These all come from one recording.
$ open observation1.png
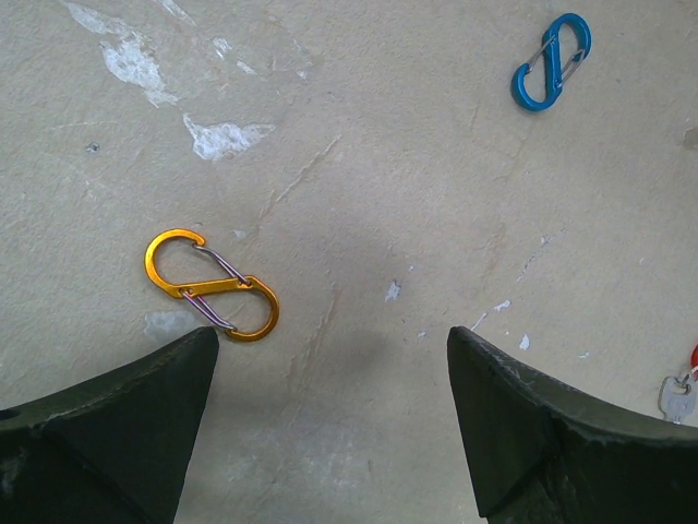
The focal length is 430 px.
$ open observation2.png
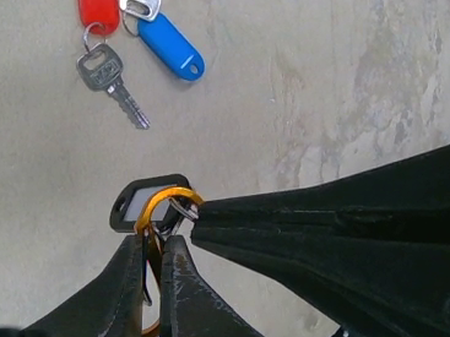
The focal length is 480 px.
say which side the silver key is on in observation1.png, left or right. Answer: Right.
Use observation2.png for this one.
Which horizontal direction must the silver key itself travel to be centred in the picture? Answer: Right.
